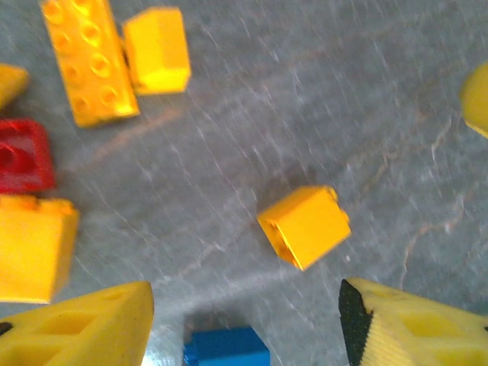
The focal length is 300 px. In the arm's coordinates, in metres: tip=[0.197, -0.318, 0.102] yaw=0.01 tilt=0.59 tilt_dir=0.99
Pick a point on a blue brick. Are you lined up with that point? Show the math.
Blue brick: at (226, 347)
Spot straight below the gripper: (193, 246)
Gap right in the image ≈ 0.013 m
Gap up in the image ≈ -0.053 m
Image right, in the arm's axes = (cos(yaw), sin(yaw)) = (cos(0.01), sin(0.01)) = (1.000, 0.010)
Image up, in the arm's axes = (-sin(yaw), cos(yaw)) = (-0.010, 1.000)
Move = gap right × image right + gap up × image up = 0.013 × (1.000, 0.010) + (-0.053) × (-0.010, 1.000) = (0.014, -0.053) m
Goal = tip + move = (0.197, -0.318) + (0.014, -0.053) = (0.211, -0.371) m
Distance to move = √(0.014² + (-0.053)²) = 0.055 m
Lined up (within 0.02 m)? 0.055 ≥ 0.02, so no
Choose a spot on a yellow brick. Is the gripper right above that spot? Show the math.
Yellow brick: at (305, 226)
Spot straight below the gripper: (193, 246)
Gap right in the image ≈ 0.056 m
Gap up in the image ≈ 0.012 m
Image right, in the arm's axes = (cos(yaw), sin(yaw)) = (cos(0.01), sin(0.01)) = (1.000, 0.010)
Image up, in the arm's axes = (-sin(yaw), cos(yaw)) = (-0.010, 1.000)
Move = gap right × image right + gap up × image up = 0.056 × (1.000, 0.010) + 0.012 × (-0.010, 1.000) = (0.056, 0.013) m
Goal = tip + move = (0.197, -0.318) + (0.056, 0.013) = (0.253, -0.305) m
Distance to move = √(0.056² + 0.013²) = 0.057 m
Lined up (within 0.02 m)? 0.057 ≥ 0.02, so no
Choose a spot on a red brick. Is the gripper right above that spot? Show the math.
Red brick: at (23, 156)
Spot straight below the gripper: (193, 246)
Gap right in the image ≈ -0.082 m
Gap up in the image ≈ 0.050 m
Image right, in the arm's axes = (cos(yaw), sin(yaw)) = (cos(0.01), sin(0.01)) = (1.000, 0.010)
Image up, in the arm's axes = (-sin(yaw), cos(yaw)) = (-0.010, 1.000)
Move = gap right × image right + gap up × image up = -0.082 × (1.000, 0.010) + 0.050 × (-0.010, 1.000) = (-0.083, 0.049) m
Goal = tip + move = (0.197, -0.318) + (-0.083, 0.049) = (0.114, -0.269) m
Distance to move = √((-0.083)² + 0.049²) = 0.096 m
Lined up (within 0.02 m)? 0.096 ≥ 0.02, so no
